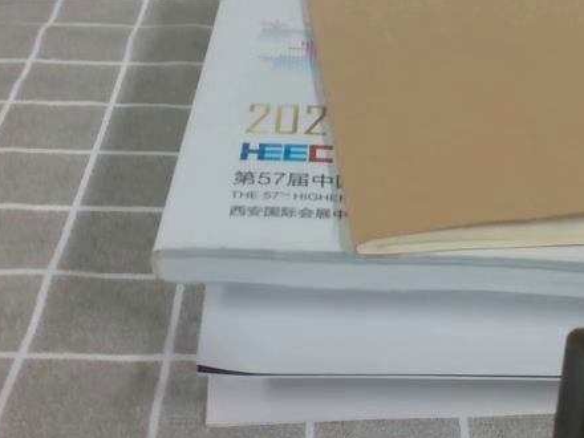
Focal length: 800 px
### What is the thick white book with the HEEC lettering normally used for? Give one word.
Reading

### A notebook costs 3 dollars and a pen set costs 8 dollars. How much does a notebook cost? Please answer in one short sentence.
A notebook costs 3 dollars.

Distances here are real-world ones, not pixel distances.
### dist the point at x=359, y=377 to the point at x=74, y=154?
Somewhere around 18.3cm.

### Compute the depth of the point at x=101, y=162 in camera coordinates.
I'd say 35.8cm.

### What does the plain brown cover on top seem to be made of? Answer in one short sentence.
It seems to be made of brown kraft paper or thin card.

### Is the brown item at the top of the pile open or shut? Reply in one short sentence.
It is shut and lying flat.

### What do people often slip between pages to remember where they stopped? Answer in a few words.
A bookmark

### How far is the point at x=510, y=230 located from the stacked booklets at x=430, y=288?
Close to 3.0cm.

